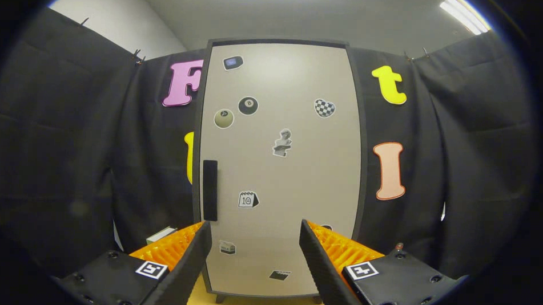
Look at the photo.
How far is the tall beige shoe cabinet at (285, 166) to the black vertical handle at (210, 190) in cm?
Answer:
About 16.4 cm apart.
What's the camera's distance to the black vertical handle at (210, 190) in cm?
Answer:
The camera is 36.0 cm from the black vertical handle at (210, 190).
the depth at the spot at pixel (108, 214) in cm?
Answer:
I'd estimate 62.2 cm.
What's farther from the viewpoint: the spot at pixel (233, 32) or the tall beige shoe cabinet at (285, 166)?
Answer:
It's the spot at pixel (233, 32).
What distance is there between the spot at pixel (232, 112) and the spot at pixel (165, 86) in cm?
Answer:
~73.0 cm
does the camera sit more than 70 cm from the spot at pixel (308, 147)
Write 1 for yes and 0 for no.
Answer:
0
